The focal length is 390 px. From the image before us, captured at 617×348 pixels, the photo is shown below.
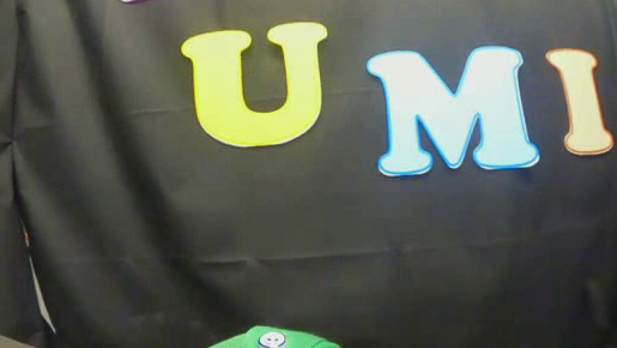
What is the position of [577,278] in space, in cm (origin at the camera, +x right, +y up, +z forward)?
(70.2, -27.5, 80.2)

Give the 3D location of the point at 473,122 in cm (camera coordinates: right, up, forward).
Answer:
(36.6, 13.6, 81.2)

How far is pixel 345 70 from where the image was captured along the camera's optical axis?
0.87 meters

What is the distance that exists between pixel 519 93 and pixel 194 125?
75.9 cm

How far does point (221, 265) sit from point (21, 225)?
0.53 meters

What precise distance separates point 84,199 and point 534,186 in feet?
3.50

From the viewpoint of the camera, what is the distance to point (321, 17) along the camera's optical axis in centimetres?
87.1

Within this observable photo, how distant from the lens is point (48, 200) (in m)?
0.81

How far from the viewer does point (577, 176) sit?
79.5cm

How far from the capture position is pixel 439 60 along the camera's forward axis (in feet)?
2.71

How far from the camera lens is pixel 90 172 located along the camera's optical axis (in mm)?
840

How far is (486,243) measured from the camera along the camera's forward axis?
2.681ft

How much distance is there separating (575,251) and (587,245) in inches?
1.71

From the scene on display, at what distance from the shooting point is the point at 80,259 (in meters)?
0.84

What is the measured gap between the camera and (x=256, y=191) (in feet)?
2.89

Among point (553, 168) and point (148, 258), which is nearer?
point (553, 168)

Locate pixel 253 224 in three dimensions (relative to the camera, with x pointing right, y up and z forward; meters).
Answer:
(-0.125, -0.129, 0.879)

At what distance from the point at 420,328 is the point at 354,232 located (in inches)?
12.43

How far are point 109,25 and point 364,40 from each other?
0.63 meters
